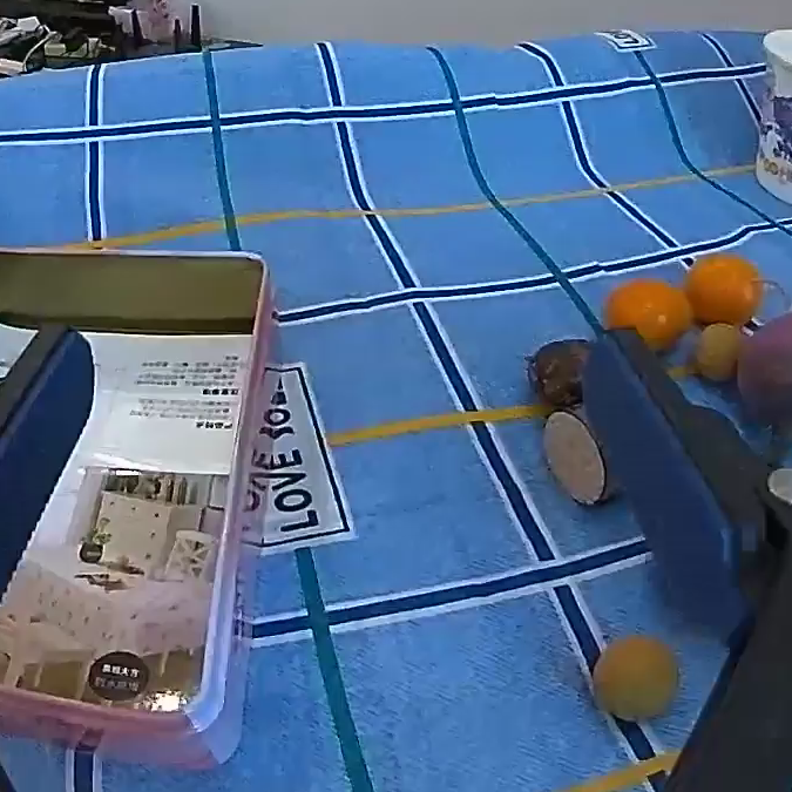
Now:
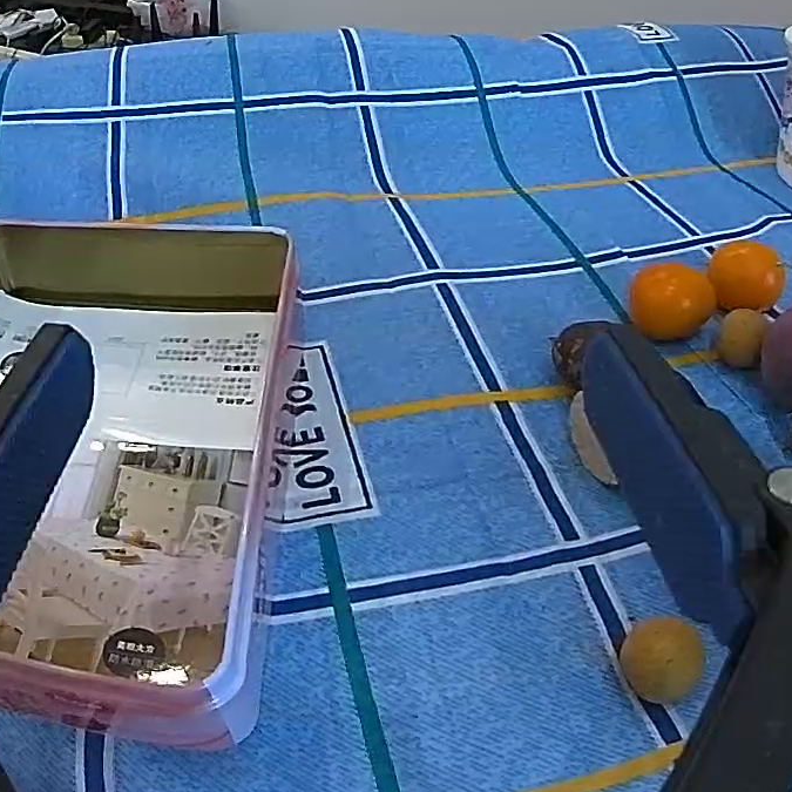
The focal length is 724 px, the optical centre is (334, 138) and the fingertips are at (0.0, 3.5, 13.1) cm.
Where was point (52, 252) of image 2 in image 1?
[31, 277]
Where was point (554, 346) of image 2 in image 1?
[530, 365]
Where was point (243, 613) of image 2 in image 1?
[222, 636]
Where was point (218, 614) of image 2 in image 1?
[200, 637]
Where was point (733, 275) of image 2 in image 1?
[711, 289]
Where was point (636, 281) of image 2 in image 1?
[613, 296]
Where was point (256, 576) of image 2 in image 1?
[234, 601]
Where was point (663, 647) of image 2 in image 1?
[637, 665]
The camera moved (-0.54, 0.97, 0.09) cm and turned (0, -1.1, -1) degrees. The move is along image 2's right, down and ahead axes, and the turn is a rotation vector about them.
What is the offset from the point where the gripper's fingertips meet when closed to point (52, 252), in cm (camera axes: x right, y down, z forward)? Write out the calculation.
Same point in image 1: (31, 277)
Lens distortion: too large to triangulate
Depth ~ 31.2 cm
Right of the camera ~ -13.0 cm
Down from the camera ~ 5.3 cm
Offset = (right, down, depth) - fingertips = (-13.0, 5.3, 31.2) - (0.0, 3.5, 13.1) = (-13.0, 1.8, 18.1) cm
Would closing now pinch that exact spot? no
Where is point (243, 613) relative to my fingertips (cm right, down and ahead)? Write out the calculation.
Same point in image 1: (222, 636)
Lens distortion: too large to triangulate
Depth ~ 14.8 cm
Right of the camera ~ -2.2 cm
Down from the camera ~ 11.6 cm
Offset = (right, down, depth) - fingertips = (-2.2, 11.6, 14.8) - (0.0, 3.5, 13.1) = (-2.2, 8.1, 1.7) cm
Would closing now pinch that exact spot? no
